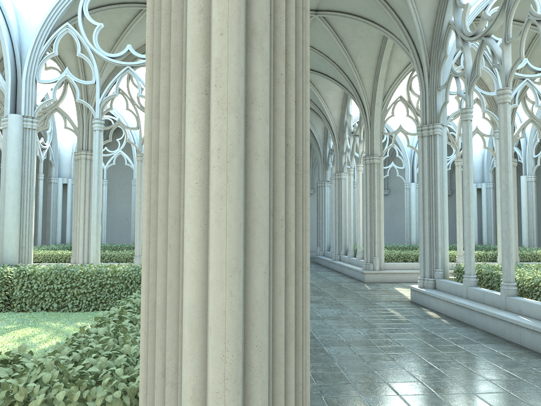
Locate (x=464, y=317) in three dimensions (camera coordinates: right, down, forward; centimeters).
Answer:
(352, 207, 848)

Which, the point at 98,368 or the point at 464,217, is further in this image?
the point at 464,217

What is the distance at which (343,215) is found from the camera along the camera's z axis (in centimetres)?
1968

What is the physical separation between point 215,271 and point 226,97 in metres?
0.63

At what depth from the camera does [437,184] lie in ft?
34.4

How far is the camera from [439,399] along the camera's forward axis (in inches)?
182

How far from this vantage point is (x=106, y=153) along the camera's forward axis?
2723cm

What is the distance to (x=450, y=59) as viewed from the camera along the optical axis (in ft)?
35.7

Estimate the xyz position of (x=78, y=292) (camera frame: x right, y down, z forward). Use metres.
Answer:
(-3.68, 1.71, 9.01)

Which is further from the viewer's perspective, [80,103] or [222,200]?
[80,103]

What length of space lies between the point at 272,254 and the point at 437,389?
12.9 ft

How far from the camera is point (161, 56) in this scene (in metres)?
1.92

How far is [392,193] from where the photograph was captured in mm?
28441

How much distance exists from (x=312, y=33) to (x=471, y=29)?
4.79m

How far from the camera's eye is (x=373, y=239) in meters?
15.1

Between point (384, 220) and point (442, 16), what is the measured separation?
62.4ft

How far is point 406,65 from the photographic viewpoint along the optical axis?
1479cm

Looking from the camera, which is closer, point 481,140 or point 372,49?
point 372,49

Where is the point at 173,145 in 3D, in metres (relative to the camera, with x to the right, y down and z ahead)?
(-0.39, -0.23, 1.87)

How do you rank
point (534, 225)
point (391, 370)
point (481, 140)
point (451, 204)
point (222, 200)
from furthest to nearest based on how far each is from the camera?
point (451, 204) → point (481, 140) → point (534, 225) → point (391, 370) → point (222, 200)

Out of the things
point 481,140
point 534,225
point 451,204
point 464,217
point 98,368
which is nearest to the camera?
point 98,368

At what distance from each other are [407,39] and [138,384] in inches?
417

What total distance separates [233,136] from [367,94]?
46.8 ft
